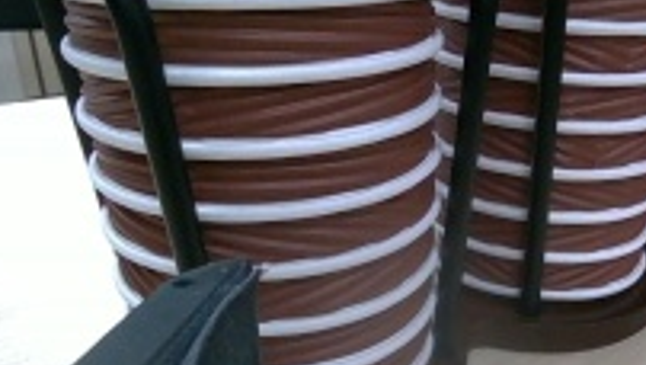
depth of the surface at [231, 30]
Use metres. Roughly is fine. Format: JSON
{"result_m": 0.14}
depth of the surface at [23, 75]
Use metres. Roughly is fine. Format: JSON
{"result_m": 1.53}
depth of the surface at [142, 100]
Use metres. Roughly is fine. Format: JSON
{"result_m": 0.14}
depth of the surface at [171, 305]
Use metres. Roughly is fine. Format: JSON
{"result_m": 0.09}
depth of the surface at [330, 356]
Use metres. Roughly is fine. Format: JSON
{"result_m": 0.17}
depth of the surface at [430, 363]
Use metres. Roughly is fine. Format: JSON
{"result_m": 0.20}
